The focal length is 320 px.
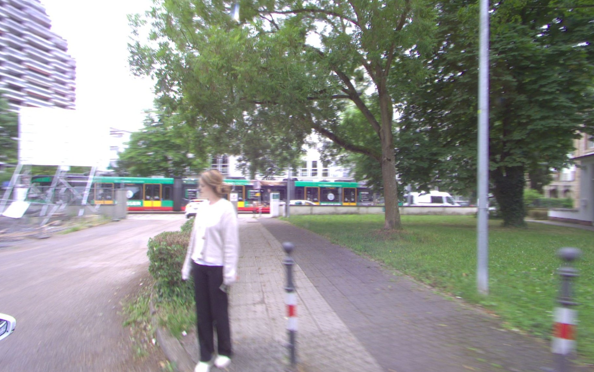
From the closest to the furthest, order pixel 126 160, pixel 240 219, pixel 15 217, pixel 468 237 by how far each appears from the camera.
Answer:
pixel 240 219
pixel 468 237
pixel 15 217
pixel 126 160

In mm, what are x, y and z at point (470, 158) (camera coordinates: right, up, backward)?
(7160, 1080, -13165)

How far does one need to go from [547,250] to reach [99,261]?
10991 mm

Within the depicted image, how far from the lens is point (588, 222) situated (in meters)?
17.7

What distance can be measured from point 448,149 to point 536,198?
1756 centimetres

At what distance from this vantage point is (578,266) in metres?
5.94

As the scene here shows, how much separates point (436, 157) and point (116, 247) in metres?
12.9

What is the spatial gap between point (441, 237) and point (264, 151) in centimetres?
1089

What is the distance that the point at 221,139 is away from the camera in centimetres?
1134

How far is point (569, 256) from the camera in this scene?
6.92 m

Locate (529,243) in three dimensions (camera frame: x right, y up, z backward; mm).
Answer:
(6689, -1591, -9087)

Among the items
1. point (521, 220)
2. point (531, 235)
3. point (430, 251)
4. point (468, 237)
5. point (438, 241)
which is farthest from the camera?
point (521, 220)

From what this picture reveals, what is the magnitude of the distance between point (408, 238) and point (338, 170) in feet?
162

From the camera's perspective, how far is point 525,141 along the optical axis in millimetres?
12311

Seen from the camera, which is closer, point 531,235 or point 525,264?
point 525,264

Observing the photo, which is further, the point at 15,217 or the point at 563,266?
the point at 15,217

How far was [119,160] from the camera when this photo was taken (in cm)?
4466

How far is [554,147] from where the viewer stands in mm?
11763

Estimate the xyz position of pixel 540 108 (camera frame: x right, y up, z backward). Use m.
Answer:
(9.08, 2.77, -11.91)

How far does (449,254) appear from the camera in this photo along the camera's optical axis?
7.17 meters

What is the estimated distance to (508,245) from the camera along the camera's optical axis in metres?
8.69

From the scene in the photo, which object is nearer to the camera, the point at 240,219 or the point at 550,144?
the point at 240,219

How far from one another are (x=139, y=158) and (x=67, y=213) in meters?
18.9
